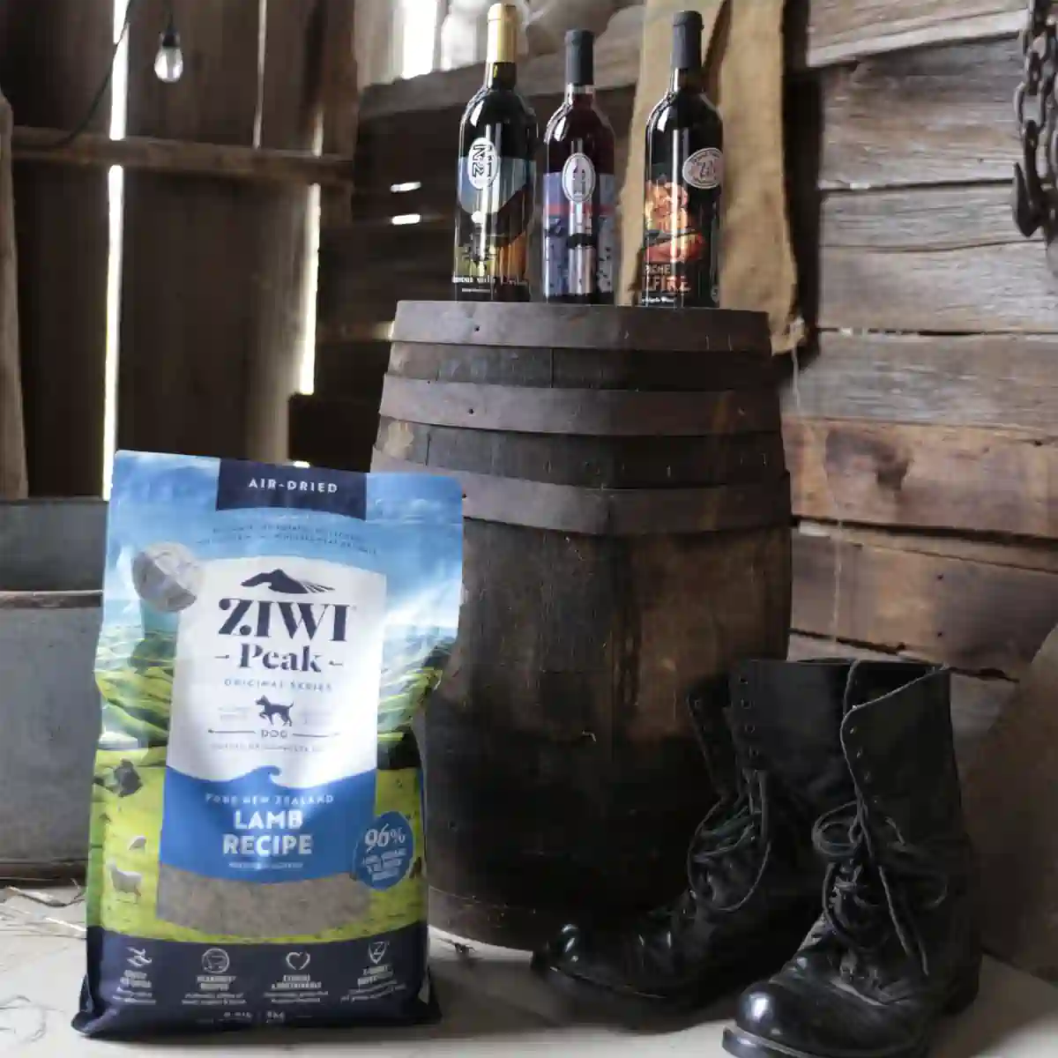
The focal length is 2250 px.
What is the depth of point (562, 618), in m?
1.937
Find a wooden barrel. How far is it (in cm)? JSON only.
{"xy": [584, 587], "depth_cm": 193.1}
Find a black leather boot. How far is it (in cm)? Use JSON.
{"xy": [730, 852], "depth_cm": 191.8}
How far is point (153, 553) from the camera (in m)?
1.852
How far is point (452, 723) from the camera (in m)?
2.001
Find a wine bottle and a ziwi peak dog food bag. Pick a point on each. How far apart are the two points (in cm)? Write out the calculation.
Wine bottle: at (682, 184), depth ≈ 212.2 cm
Ziwi peak dog food bag: at (264, 744), depth ≈ 182.6 cm
Offset in the image plane ≈ 61.6 cm
Depth offset = 212.2 − 182.6 = 29.6 cm
Distance = √(offset in the image plane² + depth offset²) = √(61.6² + 29.6²) = 68.3 cm
